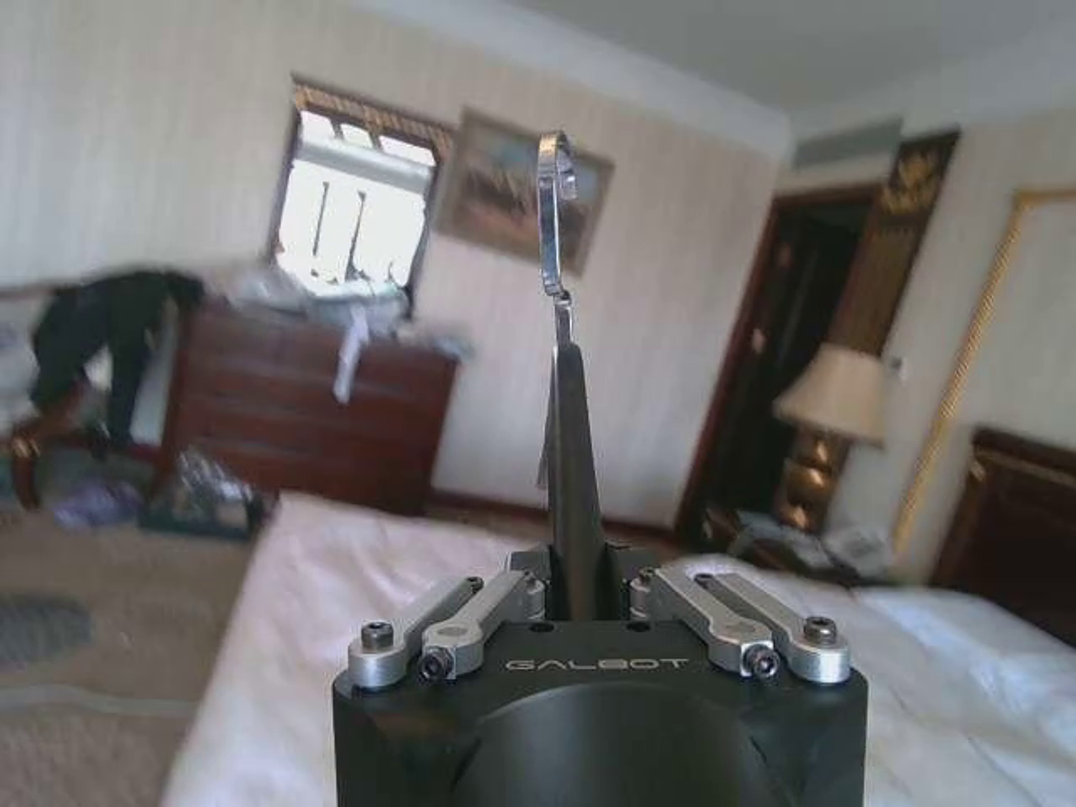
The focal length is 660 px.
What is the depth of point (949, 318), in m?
2.463
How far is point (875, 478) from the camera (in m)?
2.644
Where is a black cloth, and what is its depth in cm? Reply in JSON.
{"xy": [113, 311], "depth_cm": 231.5}
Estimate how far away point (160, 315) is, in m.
2.397
